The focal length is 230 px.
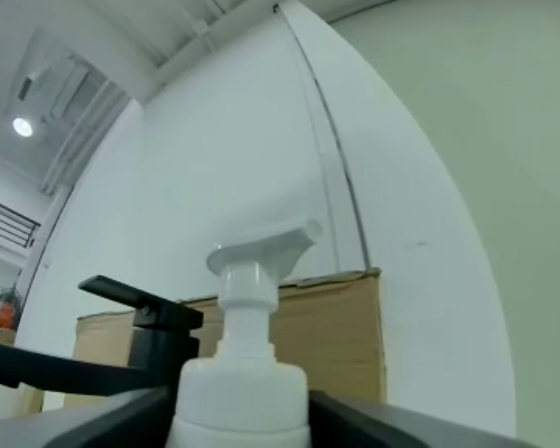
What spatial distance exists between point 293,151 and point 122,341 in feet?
1.283

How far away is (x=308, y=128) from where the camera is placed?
0.379m

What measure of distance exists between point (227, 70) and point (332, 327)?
1009 mm

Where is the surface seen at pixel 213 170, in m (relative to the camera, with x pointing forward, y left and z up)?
(0.461, 0.127, 0.109)

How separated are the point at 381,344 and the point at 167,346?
0.152 m

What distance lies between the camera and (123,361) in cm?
24.9

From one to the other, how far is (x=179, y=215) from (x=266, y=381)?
42.7 centimetres

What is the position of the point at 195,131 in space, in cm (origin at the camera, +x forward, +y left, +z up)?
(65.1, 23.2, 27.4)

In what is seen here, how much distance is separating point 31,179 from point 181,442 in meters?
7.300

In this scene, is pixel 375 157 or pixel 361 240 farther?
pixel 375 157

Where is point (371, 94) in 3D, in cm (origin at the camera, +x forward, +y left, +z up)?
(31.8, -12.7, 18.1)

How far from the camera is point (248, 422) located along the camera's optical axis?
0.051 metres

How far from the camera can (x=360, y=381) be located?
0.439 feet

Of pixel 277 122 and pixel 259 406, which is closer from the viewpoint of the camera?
pixel 259 406

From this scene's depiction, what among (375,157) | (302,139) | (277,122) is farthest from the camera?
(277,122)

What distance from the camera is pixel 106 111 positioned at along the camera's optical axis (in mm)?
3473

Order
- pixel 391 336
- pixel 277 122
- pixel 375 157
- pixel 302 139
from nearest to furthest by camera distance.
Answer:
1. pixel 391 336
2. pixel 375 157
3. pixel 302 139
4. pixel 277 122

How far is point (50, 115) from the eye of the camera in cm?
339.9

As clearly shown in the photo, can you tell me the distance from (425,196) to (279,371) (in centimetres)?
20.1

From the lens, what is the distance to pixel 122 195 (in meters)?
0.741

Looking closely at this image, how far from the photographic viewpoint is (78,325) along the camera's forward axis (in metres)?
0.380

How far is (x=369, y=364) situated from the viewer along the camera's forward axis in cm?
13.8

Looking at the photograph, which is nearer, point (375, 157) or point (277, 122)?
point (375, 157)
